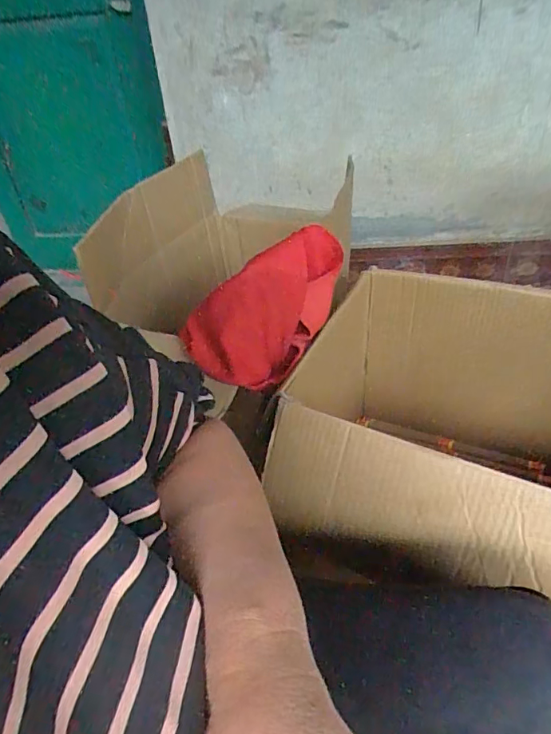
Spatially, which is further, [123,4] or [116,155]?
[116,155]

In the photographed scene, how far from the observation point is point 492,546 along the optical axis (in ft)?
1.541

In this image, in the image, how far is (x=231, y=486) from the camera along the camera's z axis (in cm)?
27.4

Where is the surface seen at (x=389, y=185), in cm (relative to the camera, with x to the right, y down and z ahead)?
(26.4, -42.2, 115.8)

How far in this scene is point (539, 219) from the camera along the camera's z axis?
1.209m

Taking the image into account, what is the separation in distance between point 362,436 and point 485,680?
0.235 metres

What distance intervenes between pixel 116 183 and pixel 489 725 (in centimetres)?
150.7

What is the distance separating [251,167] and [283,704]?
1202 mm

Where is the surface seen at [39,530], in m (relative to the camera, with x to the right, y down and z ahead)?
(-0.078, 0.054, 0.166)

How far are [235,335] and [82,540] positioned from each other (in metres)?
0.435

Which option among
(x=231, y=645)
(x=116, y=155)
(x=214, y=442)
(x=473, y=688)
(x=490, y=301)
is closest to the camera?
(x=231, y=645)

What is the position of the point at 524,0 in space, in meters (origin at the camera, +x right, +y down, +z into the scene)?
(0.489, -0.722, 0.980)

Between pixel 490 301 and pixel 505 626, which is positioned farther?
pixel 490 301

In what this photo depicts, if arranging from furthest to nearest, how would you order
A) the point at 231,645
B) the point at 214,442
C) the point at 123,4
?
the point at 123,4, the point at 214,442, the point at 231,645

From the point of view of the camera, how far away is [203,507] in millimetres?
260

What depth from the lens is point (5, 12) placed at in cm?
141.7

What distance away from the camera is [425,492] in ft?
1.613

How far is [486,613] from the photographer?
0.366m

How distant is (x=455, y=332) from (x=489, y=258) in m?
0.614

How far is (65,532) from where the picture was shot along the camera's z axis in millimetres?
171

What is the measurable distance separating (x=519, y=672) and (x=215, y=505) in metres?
0.241

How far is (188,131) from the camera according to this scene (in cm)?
121.1

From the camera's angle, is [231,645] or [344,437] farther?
[344,437]
